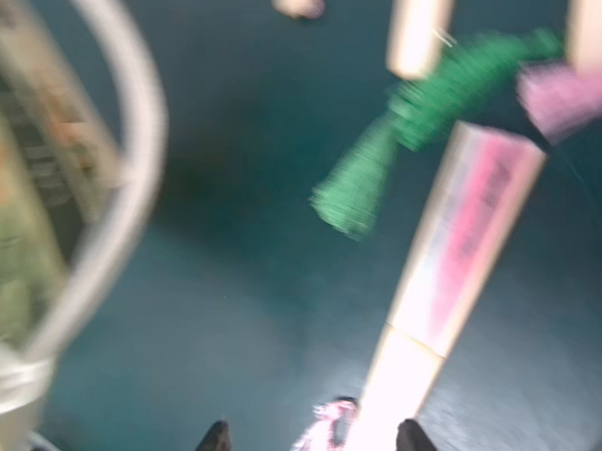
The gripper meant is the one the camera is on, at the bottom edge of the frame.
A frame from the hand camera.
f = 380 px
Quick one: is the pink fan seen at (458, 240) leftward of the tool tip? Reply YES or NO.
NO
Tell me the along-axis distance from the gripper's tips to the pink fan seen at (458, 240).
12.2 cm more.
